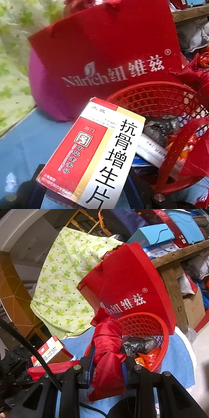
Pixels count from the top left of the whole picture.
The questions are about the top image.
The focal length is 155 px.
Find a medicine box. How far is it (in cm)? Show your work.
Position in the image: (96, 153)
Edges: (60, 143), (129, 171)
Size in the image = sqrt((129 - 60)^2 + (171 - 143)^2) = 74 px
Physical size ≈ 4.6 cm
Depth = focal length * physical size / size in the image = 155 * 4.6 / 74 = 9.6 cm
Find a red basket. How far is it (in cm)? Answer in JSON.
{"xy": [155, 95], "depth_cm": 31.3}
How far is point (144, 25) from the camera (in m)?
0.226
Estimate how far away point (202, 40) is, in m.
0.723
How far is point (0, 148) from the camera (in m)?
0.690
